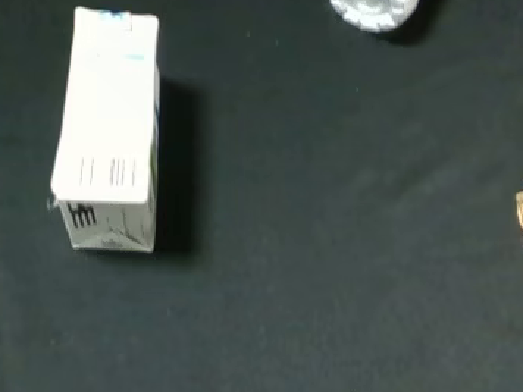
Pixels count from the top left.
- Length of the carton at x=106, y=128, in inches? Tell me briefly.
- The maximum extent of the carton at x=106, y=128 is roughly 4.6 in.
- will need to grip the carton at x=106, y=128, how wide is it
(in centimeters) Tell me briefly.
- The physical width of the carton at x=106, y=128 comes out to 4.3 cm.
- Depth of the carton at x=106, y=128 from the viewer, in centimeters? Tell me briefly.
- The estimated depth of the carton at x=106, y=128 from the camera is 40.6 cm.
